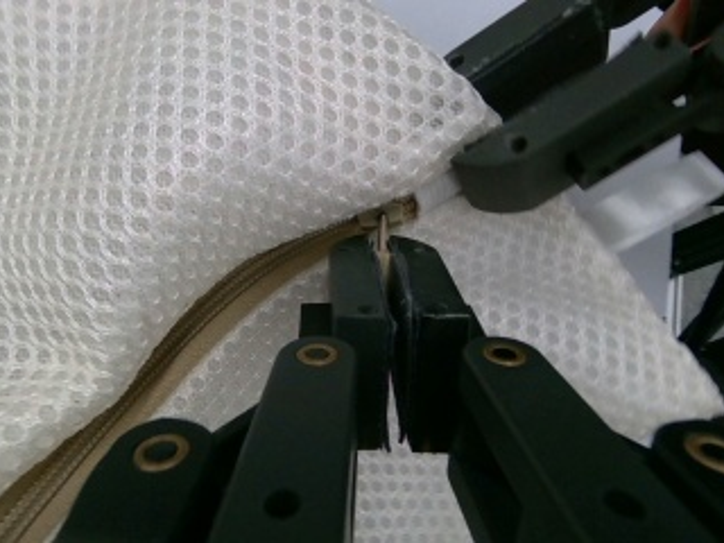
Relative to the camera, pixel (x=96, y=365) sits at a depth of 98 millimetres.
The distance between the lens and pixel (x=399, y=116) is 108 millimetres.
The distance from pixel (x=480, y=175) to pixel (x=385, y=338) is 43 millimetres.
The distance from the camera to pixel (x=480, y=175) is 102 millimetres.
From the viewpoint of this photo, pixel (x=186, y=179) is 101 millimetres away.
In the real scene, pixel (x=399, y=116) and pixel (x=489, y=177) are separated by 24 millimetres, point to point.
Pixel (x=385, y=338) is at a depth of 78 millimetres.
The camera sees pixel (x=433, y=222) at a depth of 118 millimetres.
